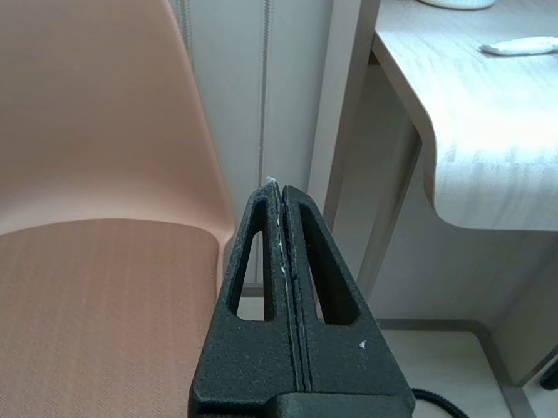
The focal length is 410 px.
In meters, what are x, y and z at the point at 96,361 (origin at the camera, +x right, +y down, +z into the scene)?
(-0.206, 0.173, 0.441)

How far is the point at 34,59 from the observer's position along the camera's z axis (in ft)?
1.417

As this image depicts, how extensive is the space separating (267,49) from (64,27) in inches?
9.96

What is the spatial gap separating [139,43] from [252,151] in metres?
0.262

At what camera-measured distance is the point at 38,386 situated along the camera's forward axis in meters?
0.417

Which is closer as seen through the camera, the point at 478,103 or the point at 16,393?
the point at 478,103

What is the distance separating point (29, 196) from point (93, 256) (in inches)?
5.01

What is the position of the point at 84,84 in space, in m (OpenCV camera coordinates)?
(-0.234, -0.150, 0.470)

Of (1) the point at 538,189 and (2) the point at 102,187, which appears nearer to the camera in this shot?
(1) the point at 538,189

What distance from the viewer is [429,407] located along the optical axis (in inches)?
35.63

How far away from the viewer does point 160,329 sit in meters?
0.476

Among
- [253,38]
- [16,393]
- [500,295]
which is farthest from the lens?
[500,295]

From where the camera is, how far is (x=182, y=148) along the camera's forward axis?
0.550 meters

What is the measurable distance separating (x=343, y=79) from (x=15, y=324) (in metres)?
0.486

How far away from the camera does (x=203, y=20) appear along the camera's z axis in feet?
1.703

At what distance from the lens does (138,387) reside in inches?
16.89

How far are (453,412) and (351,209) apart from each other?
20.29 inches

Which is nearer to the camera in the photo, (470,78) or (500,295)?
(470,78)

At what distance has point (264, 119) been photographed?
2.067 feet

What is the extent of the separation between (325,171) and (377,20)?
0.215 meters

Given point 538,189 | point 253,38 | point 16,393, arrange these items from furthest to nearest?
1. point 253,38
2. point 16,393
3. point 538,189

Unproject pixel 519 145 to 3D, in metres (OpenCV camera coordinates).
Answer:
(0.168, -0.045, 0.301)

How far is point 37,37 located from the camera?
0.419 metres
